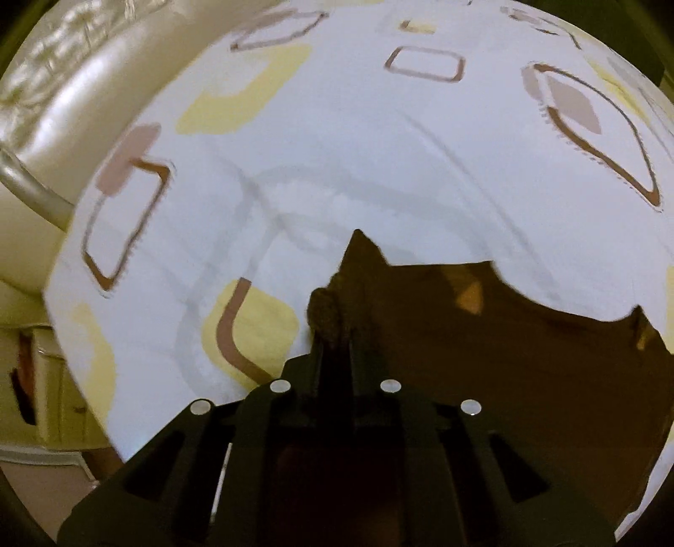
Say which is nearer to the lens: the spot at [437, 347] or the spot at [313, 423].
The spot at [313, 423]
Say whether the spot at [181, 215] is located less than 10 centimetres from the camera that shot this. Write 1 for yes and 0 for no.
0
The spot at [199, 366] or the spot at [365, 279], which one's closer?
The spot at [365, 279]
